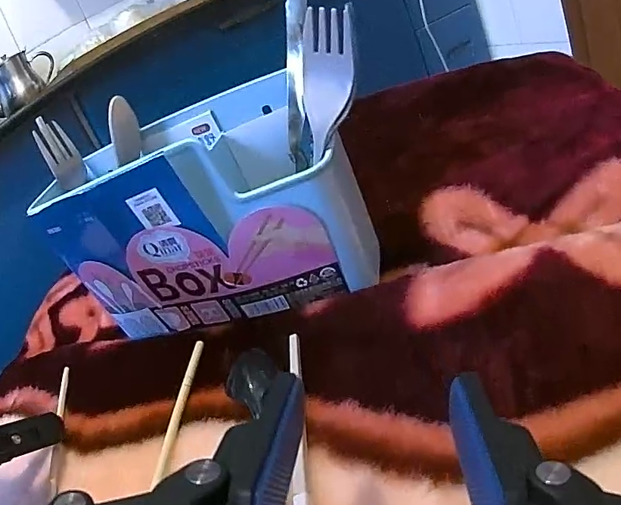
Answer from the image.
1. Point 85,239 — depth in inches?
9.5
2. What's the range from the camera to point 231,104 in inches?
9.9
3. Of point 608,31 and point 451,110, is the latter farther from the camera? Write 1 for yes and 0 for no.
0
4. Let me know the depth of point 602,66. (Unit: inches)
43.9
